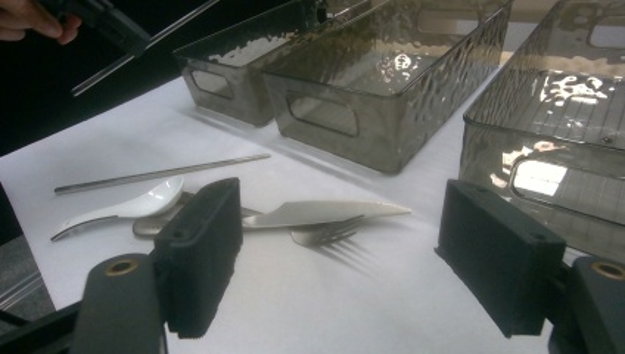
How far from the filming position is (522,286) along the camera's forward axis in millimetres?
68

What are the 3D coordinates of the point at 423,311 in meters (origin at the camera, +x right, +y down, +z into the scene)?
(0.066, 0.079, 0.187)

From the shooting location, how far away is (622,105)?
11.90 inches

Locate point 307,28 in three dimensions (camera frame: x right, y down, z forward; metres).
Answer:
(-0.009, -0.272, 0.585)

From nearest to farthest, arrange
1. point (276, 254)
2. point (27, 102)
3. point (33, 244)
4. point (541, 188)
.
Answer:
point (541, 188) → point (276, 254) → point (33, 244) → point (27, 102)

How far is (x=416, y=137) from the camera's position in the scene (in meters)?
0.283

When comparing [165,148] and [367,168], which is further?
[165,148]

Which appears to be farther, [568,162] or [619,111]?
[619,111]

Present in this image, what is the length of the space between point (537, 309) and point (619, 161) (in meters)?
0.135

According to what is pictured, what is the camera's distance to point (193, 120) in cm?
42.8

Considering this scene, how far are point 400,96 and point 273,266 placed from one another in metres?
0.153

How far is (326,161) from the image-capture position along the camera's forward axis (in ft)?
1.024

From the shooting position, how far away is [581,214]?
17.9 centimetres

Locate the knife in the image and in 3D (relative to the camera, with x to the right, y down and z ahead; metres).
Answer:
(317, 214), at (0.005, 0.030, 0.259)

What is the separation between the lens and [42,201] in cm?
34.2

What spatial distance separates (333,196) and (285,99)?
11.0cm

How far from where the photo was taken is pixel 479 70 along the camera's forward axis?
0.351 meters

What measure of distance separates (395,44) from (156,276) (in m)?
0.489
